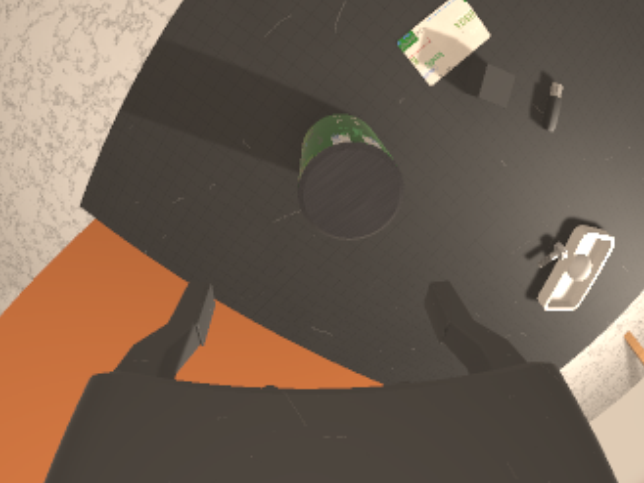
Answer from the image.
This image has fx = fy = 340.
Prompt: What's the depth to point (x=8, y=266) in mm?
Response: From the viewpoint of this photo, point (x=8, y=266) is 1306 mm away.

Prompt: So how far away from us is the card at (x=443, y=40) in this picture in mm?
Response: Looking through the camera, the card at (x=443, y=40) is about 259 mm away.

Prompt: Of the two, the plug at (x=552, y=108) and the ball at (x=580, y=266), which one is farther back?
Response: Checking the plug at (x=552, y=108) against the ball at (x=580, y=266), the farther from the camera turns out to be the ball.

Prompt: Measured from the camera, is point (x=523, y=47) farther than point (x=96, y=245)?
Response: No.

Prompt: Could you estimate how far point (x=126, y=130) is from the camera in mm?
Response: In camera coordinates, point (x=126, y=130) has a depth of 296 mm.

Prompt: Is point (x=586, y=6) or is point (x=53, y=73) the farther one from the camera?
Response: Of the pair point (x=586, y=6) and point (x=53, y=73), the one farther out is point (x=53, y=73).

